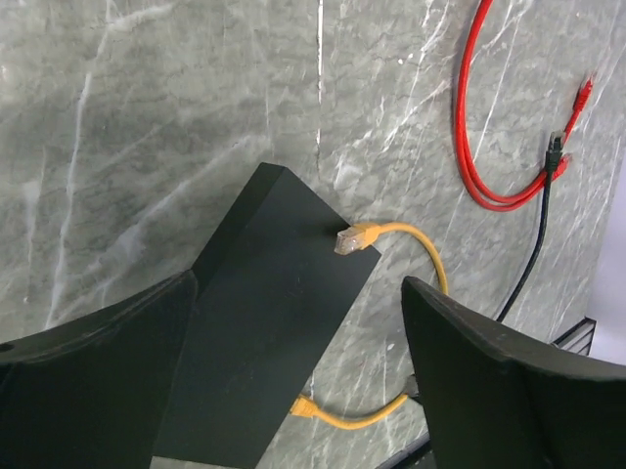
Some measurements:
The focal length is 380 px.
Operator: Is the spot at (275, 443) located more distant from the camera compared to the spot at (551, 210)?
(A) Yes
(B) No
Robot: B
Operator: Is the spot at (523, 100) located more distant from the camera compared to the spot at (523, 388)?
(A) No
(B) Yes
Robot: B
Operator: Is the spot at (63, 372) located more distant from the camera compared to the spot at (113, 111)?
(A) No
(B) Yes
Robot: A
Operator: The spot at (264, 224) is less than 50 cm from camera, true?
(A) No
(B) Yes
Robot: B
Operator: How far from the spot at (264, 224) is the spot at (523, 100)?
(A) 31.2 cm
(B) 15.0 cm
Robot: A
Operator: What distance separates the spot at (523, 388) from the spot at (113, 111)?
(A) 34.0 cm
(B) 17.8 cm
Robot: B
